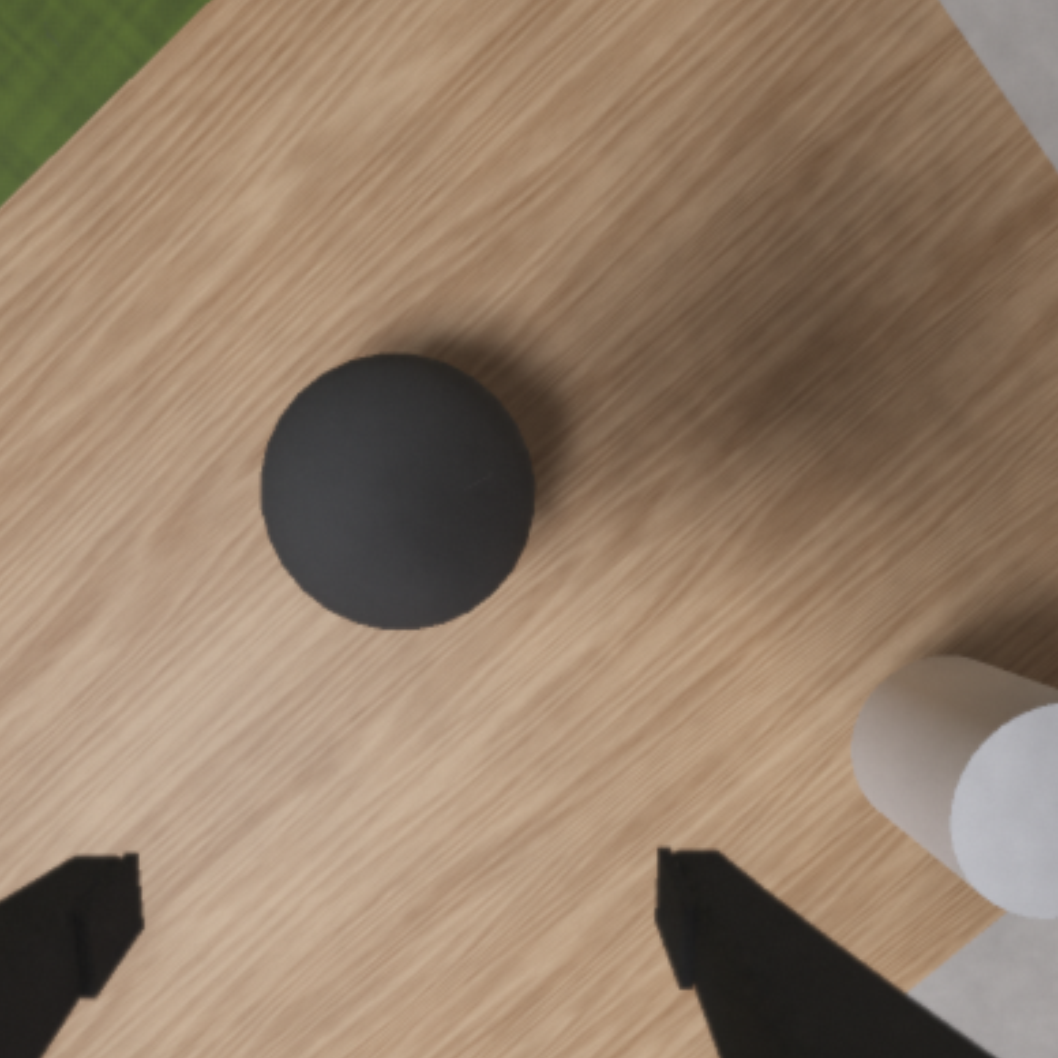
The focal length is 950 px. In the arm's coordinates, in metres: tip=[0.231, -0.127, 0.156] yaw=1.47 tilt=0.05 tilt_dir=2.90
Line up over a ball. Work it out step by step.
Ball: pixel (396, 492)
Spot straight below the gripper: (442, 660)
Error right in the picture ≈ -0.007 m
Error up in the picture ≈ 0.050 m
Picture right, in the arm's axes = (cos(yaw), sin(yaw)) = (cos(1.47), sin(1.47)) = (0.101, 0.995)
Picture up, in the arm's axes = (-sin(yaw), cos(yaw)) = (-0.995, 0.101)
Move = error right · picture right + error up · picture up = -0.007 · (0.101, 0.995) + 0.050 · (-0.995, 0.101) = (-0.050, -0.002) m
New position = tip + move = (0.231, -0.127) + (-0.050, -0.002) = (0.181, -0.129) m
Distance to move = √((-0.050)² + (-0.002)²) = 0.050 m
Lined up before the move (within 0.02 m)? 0.050 ≥ 0.02, so no
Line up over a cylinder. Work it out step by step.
Cylinder: pixel (1013, 783)
Spot straight below the gripper: (442, 660)
Error right in the picture ≈ 0.138 m
Error up in the picture ≈ -0.018 m
Picture right, in the arm's axes = (cos(yaw), sin(yaw)) = (cos(1.47), sin(1.47)) = (0.101, 0.995)
Picture up, in the arm's axes = (-sin(yaw), cos(yaw)) = (-0.995, 0.101)
Move = error right · picture right + error up · picture up = 0.138 · (0.101, 0.995) + (-0.018) · (-0.995, 0.101) = (0.032, 0.135) m
New position = tip + move = (0.231, -0.127) + (0.032, 0.135) = (0.263, 0.008) m
Distance to move = √(0.032² + 0.135²) = 0.139 m
Lined up before the move (within 0.02 m)? 0.139 ≥ 0.02, so no
